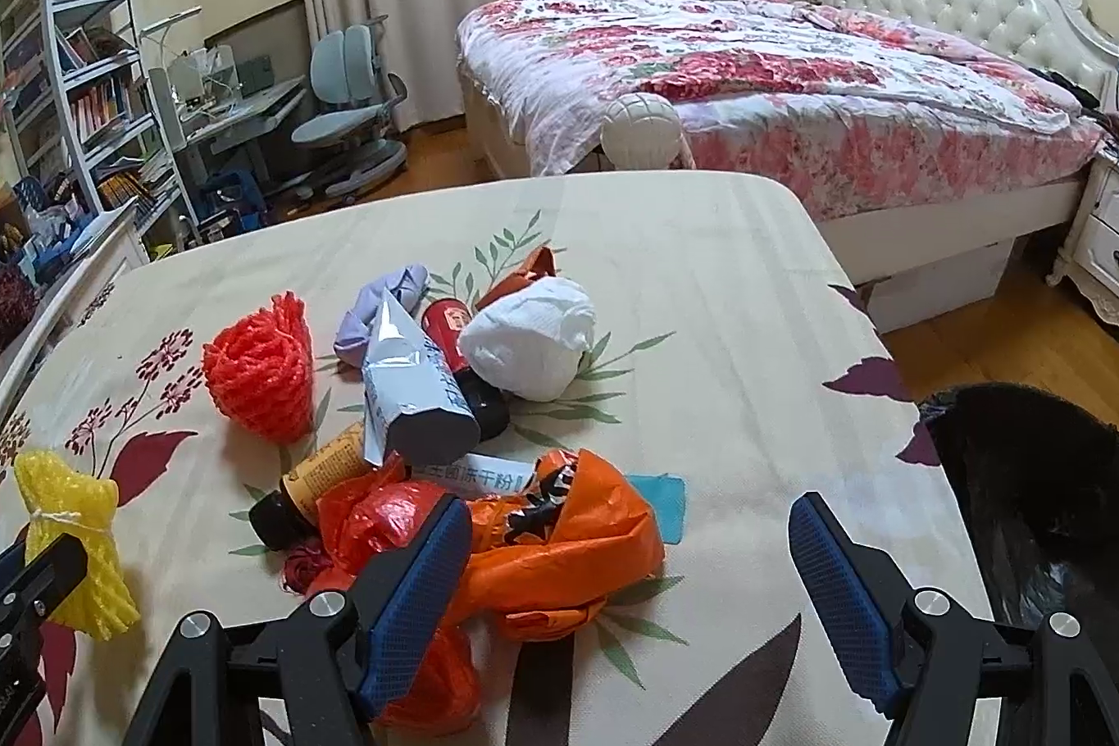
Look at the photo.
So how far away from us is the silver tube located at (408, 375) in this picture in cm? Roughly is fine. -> 16 cm
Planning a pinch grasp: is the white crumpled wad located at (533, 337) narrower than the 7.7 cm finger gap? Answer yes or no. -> yes
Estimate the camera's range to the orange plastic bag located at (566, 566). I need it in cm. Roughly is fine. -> 12 cm
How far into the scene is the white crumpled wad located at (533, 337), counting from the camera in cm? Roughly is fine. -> 17 cm
